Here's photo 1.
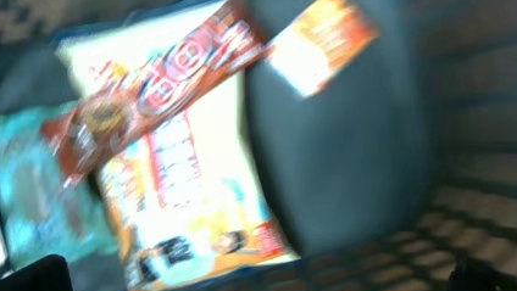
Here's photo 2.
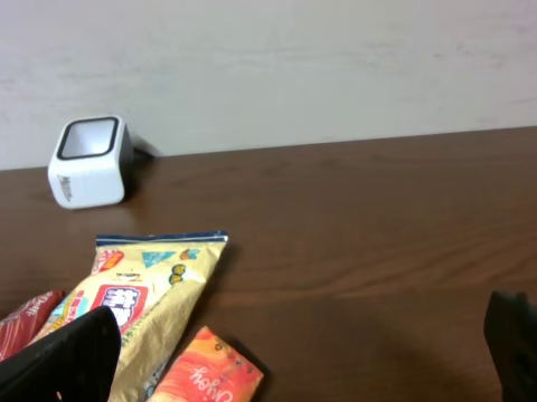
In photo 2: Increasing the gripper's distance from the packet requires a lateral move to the right.
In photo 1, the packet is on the left.
